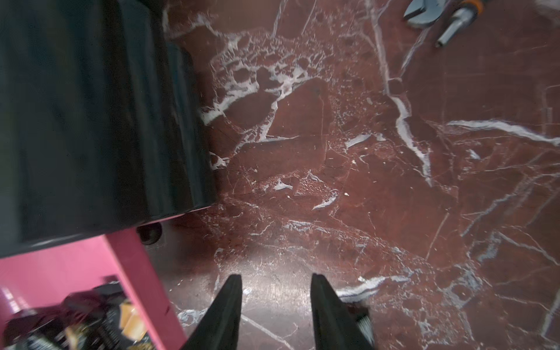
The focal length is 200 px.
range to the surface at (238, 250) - 271 mm.
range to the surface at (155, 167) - 161 mm.
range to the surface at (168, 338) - 148 mm.
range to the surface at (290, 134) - 270 mm.
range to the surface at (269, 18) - 281 mm.
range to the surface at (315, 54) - 270 mm.
